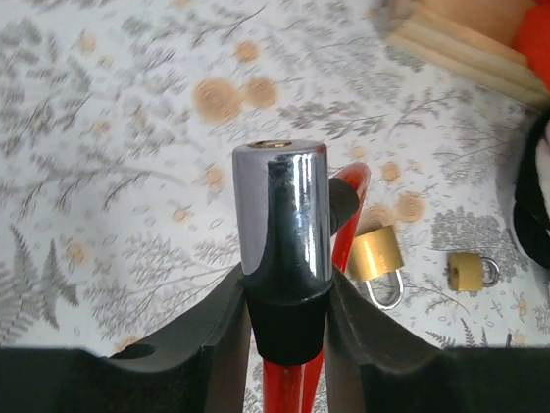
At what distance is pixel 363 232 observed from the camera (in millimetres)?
382

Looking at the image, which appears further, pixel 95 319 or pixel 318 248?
pixel 95 319

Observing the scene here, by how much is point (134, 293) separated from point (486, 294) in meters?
0.34

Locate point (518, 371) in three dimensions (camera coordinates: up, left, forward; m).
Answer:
(-0.013, -0.019, 0.032)

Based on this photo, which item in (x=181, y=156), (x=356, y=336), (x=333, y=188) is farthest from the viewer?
(x=181, y=156)

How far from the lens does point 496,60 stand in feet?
1.34

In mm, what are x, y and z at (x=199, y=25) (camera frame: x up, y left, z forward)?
(155, 65, 367)

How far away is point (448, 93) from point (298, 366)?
0.40 meters

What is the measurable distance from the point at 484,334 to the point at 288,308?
0.38 m

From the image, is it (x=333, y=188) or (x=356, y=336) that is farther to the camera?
(x=333, y=188)

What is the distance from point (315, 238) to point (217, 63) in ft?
0.98

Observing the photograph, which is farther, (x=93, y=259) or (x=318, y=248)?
(x=93, y=259)

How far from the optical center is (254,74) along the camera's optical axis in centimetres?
37.6

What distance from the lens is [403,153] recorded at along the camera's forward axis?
0.41m

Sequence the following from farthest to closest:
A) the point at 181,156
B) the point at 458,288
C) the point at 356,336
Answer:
1. the point at 458,288
2. the point at 181,156
3. the point at 356,336

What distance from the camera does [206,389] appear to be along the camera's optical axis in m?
0.06

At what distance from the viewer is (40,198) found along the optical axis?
1.010ft

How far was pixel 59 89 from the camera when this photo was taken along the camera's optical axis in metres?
0.32

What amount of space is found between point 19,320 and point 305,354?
0.25 metres

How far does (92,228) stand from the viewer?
315 mm

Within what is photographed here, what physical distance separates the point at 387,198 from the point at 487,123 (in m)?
0.16

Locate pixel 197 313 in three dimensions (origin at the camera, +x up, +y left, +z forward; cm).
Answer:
(-2.4, 1.7, 9.6)

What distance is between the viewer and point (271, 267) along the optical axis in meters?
0.10
